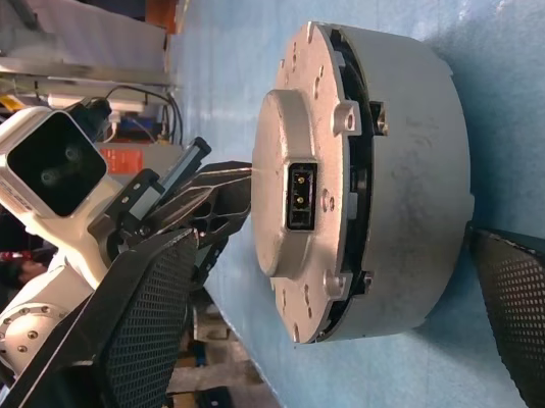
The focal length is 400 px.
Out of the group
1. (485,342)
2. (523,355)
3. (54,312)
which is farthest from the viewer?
(54,312)

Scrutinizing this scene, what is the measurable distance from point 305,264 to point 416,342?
0.179ft

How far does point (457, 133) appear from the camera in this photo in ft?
0.30

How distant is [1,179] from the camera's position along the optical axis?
7.82 inches

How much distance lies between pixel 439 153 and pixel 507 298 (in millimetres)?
34

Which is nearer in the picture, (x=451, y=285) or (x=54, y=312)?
(x=451, y=285)

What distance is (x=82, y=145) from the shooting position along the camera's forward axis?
0.22 metres

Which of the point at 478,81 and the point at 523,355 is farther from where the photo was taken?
the point at 478,81

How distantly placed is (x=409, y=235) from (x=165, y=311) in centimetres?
5.4

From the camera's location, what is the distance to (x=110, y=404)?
0.202ft

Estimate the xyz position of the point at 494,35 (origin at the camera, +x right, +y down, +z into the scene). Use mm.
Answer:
(57, -43, 100)

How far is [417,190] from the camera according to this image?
9.0 cm

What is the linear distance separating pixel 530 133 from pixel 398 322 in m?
0.06

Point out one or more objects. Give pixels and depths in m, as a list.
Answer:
- lid [293,196]: 0.093 m
- housing [413,176]: 0.089 m

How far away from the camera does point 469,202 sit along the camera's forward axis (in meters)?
0.09

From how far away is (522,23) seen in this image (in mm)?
93

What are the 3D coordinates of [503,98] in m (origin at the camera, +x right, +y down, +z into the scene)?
(0.058, -0.026, 0.098)

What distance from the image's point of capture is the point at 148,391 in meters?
0.07
